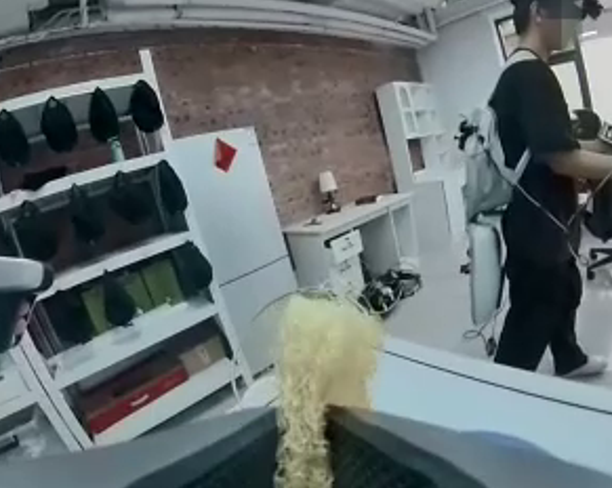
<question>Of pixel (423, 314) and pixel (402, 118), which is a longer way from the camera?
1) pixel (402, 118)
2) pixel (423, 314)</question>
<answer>1</answer>
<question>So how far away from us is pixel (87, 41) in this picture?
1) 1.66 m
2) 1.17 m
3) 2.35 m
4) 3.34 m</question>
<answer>1</answer>
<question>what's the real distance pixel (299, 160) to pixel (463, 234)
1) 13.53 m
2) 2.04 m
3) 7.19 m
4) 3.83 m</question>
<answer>2</answer>
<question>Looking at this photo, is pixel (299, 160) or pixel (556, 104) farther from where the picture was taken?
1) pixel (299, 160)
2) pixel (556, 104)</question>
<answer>1</answer>
